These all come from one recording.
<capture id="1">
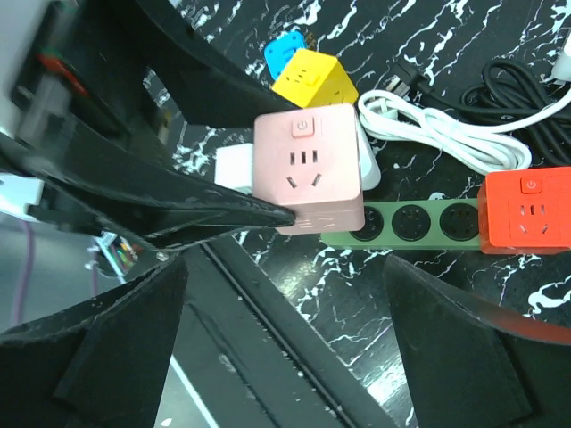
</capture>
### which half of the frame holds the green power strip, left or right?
right

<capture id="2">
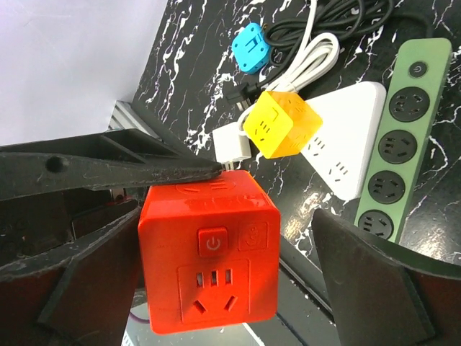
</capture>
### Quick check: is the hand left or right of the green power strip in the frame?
left

